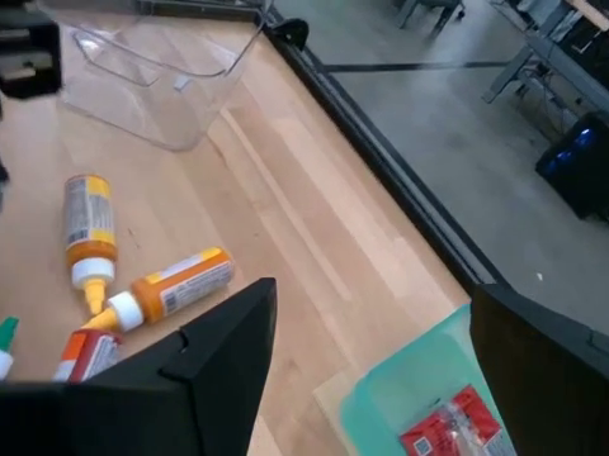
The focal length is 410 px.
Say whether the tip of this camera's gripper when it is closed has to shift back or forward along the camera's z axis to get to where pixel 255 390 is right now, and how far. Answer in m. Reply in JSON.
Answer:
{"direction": "back", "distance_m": 0.019}

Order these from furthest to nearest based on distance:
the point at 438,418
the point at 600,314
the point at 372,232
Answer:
the point at 600,314, the point at 372,232, the point at 438,418

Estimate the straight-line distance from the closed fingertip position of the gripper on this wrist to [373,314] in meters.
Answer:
0.323

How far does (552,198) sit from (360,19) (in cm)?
182.4

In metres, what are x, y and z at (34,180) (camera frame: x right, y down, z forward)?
(-0.233, -0.041, 0.375)

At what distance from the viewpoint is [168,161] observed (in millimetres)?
441

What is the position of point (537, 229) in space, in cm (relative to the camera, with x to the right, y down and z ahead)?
(129.0, 1.1, 218.0)

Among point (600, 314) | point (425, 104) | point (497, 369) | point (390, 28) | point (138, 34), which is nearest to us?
point (497, 369)

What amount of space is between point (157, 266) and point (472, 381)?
324 millimetres

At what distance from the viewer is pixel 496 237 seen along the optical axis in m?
2.008

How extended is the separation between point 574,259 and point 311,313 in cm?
228.7

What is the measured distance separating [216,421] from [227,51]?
0.613m

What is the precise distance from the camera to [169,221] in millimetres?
399

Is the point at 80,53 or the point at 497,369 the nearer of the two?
the point at 497,369

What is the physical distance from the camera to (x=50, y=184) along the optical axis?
37.9 centimetres

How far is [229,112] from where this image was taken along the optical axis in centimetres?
52.4

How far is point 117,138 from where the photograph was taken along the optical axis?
435 mm

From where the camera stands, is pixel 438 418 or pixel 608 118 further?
pixel 608 118

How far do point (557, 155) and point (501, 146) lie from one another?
1.110 feet

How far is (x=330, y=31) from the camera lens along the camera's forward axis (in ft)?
8.740

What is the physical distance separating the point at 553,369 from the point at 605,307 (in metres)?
2.473

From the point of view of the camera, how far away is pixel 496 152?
252.8 centimetres

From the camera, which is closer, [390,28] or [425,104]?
[425,104]

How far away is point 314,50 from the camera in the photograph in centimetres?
243.9

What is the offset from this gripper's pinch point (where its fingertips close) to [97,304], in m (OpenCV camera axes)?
(-0.169, 0.038, 0.202)

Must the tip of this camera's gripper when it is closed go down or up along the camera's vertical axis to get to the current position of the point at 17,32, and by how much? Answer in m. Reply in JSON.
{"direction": "up", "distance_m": 0.131}

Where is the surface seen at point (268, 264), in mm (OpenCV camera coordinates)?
(-35, 35, 410)
